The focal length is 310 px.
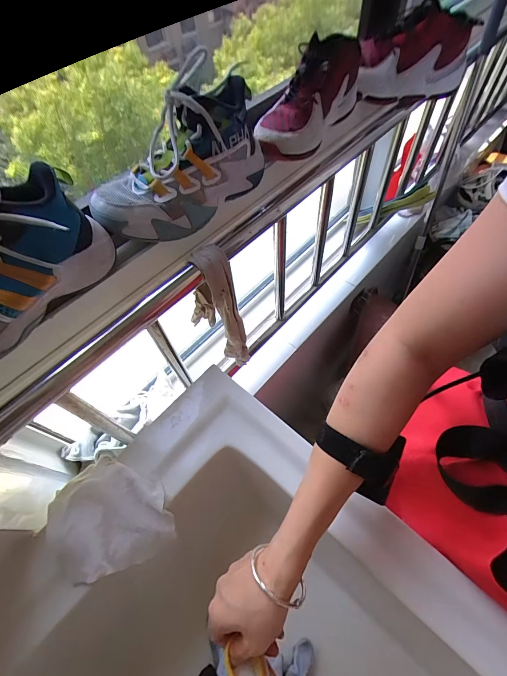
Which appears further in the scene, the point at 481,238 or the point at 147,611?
the point at 147,611

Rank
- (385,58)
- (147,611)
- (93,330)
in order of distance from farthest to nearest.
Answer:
(385,58), (147,611), (93,330)

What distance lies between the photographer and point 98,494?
1.169ft

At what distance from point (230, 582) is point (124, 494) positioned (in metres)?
0.15

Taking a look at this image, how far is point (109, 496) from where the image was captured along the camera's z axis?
0.36 m

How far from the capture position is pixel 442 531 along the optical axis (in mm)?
332

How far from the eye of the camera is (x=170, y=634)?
0.44 meters

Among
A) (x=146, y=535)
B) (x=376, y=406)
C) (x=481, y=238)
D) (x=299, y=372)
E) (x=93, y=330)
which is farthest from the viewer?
(x=299, y=372)

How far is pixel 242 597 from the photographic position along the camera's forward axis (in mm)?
271

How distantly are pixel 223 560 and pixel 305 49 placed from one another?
0.79m

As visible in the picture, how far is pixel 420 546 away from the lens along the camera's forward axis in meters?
0.32

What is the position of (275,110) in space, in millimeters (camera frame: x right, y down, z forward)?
(33, -348, 481)

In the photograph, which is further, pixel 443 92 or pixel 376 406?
pixel 443 92

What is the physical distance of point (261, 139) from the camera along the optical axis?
0.45 m

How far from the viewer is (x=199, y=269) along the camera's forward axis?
411mm

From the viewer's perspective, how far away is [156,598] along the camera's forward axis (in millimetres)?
459

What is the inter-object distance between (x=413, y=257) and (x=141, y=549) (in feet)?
3.68

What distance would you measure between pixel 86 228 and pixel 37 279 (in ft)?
0.25

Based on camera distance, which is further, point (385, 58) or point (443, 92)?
point (443, 92)

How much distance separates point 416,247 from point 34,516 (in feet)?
3.81

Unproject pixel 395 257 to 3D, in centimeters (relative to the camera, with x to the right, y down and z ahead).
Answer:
(45.4, -25.6, 100.4)

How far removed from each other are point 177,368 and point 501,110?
150.9 centimetres

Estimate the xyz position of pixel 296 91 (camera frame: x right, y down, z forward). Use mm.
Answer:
(63, -361, 461)
